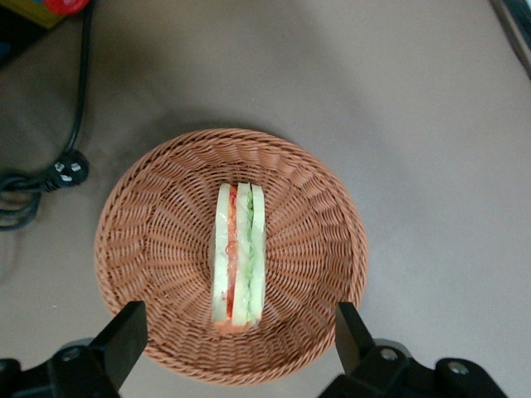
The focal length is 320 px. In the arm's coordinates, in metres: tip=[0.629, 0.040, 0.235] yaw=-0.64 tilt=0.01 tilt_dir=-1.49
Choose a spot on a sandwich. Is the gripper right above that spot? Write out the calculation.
Sandwich: pixel (239, 256)
Spot straight below the gripper: (253, 227)
Offset right in the image ≈ -0.013 m
Offset up in the image ≈ -0.021 m
Image right, in the arm's axes = (cos(yaw), sin(yaw)) = (cos(-0.64), sin(-0.64)) = (0.802, -0.597)
Image up, in the arm's axes = (-sin(yaw), cos(yaw)) = (0.597, 0.802)
Move = offset right * image right + offset up * image up = -0.013 * (0.802, -0.597) + (-0.021) * (0.597, 0.802) = (-0.023, -0.009) m
Goal = tip + move = (0.629, 0.040) + (-0.023, -0.009) = (0.606, 0.031) m
Length of the move = sqrt((-0.023)^2 + (-0.009)^2) = 0.025 m
Lined up (within 0.02 m)? 0.025 >= 0.02, so no
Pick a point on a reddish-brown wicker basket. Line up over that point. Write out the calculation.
Reddish-brown wicker basket: pixel (158, 225)
Spot straight below the gripper: (253, 227)
Offset right in the image ≈ -0.114 m
Offset up in the image ≈ -0.010 m
Image right, in the arm's axes = (cos(yaw), sin(yaw)) = (cos(-0.64), sin(-0.64)) = (0.802, -0.597)
Image up, in the arm's axes = (-sin(yaw), cos(yaw)) = (0.597, 0.802)
Move = offset right * image right + offset up * image up = -0.114 * (0.802, -0.597) + (-0.010) * (0.597, 0.802) = (-0.097, 0.060) m
Goal = tip + move = (0.629, 0.040) + (-0.097, 0.060) = (0.532, 0.100) m
Length of the move = sqrt((-0.097)^2 + 0.060^2) = 0.114 m
Lined up to begin with (within 0.02 m)? 0.114 >= 0.02, so no
